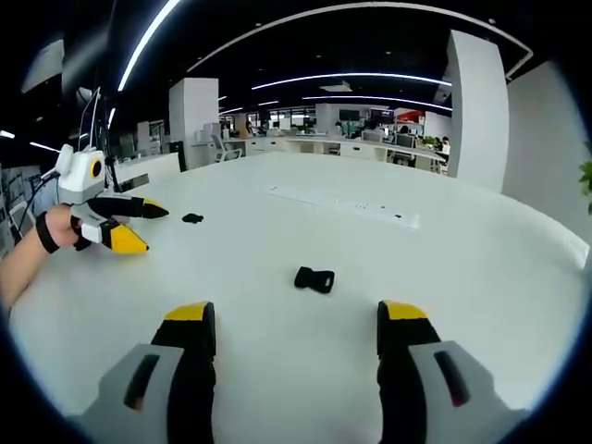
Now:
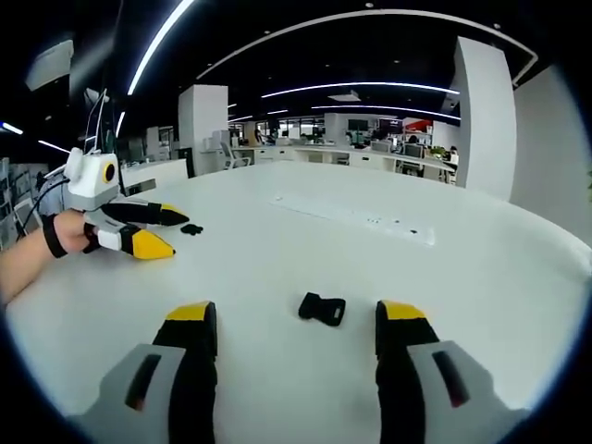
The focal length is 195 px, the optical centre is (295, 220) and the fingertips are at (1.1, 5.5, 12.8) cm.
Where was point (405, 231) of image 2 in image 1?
[391, 216]
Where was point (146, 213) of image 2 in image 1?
[128, 207]
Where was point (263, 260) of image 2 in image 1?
[254, 248]
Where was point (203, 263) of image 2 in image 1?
[199, 253]
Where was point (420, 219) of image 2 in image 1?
[409, 207]
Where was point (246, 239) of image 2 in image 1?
[238, 228]
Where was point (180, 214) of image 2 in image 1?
[161, 207]
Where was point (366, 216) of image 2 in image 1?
[355, 203]
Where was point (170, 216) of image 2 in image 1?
[151, 210]
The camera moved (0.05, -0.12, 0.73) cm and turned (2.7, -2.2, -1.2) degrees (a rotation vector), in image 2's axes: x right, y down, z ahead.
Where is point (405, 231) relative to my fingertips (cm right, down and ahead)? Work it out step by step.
Match in image 1: (391, 216)
Lens distortion: too large to triangulate
Estimated depth ≈ 22.1 cm
Right of the camera ≈ 14.1 cm
Down from the camera ≈ 1.4 cm
Offset = (right, down, depth) - fingertips = (14.1, 1.4, 22.1) - (1.1, 5.5, 12.8) = (13.0, -4.1, 9.3) cm
Would the fingertips close on that exact spot? no
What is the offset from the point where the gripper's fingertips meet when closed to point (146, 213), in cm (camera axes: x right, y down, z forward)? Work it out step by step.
Match in image 1: (128, 207)
Lens distortion: too large to triangulate
Estimated depth ≈ 22.3 cm
Right of the camera ≈ -21.8 cm
Down from the camera ≈ -1.1 cm
Offset = (right, down, depth) - fingertips = (-21.8, -1.1, 22.3) - (1.1, 5.5, 12.8) = (-22.9, -6.6, 9.5) cm
Would the fingertips close on that exact spot? no
